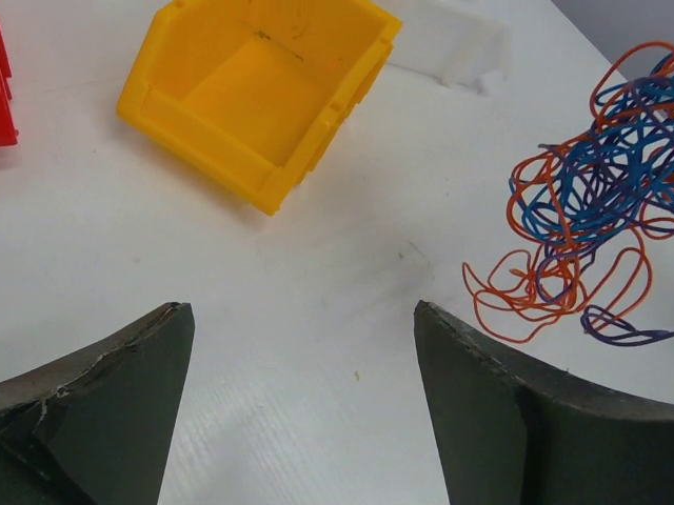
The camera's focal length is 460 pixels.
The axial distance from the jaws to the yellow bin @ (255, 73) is 10.9 inches.
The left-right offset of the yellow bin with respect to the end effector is 1.5 inches left.
